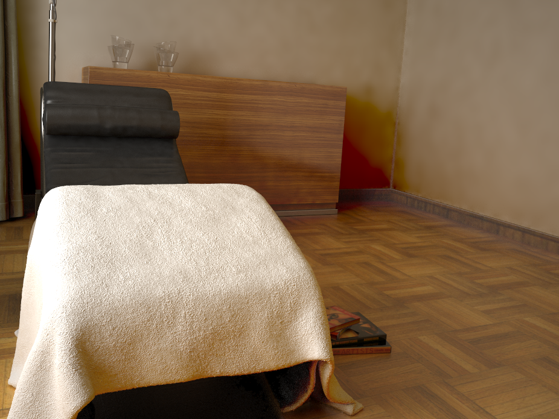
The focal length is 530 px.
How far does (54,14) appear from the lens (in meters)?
2.53

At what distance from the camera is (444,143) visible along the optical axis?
12.7ft

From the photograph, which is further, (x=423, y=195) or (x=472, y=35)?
(x=423, y=195)

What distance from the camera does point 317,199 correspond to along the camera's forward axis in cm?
369

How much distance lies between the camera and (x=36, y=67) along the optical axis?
3.18 metres

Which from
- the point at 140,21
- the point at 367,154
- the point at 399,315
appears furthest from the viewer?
the point at 367,154

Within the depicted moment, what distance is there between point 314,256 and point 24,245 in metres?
1.42

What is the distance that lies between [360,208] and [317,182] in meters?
0.56

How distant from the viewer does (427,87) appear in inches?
158

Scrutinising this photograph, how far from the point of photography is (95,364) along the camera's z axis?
1.08 m

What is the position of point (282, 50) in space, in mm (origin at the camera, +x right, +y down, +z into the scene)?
(24, -1159, 3814)

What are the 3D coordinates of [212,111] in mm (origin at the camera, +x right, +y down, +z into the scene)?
(-410, -600, 3242)

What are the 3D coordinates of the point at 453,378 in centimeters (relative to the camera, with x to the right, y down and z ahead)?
(51, 50, 162)

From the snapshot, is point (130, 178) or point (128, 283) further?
point (130, 178)

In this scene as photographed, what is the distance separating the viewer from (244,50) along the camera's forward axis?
3695 mm

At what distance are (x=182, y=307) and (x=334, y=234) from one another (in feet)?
6.94

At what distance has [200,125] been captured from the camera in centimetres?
323

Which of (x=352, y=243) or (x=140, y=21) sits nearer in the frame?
(x=352, y=243)

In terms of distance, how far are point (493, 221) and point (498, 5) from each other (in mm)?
1418

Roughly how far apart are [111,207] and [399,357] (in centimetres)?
100

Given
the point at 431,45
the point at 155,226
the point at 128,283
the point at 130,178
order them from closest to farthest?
1. the point at 128,283
2. the point at 155,226
3. the point at 130,178
4. the point at 431,45

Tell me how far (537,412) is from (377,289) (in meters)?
0.92

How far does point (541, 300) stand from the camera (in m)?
2.31
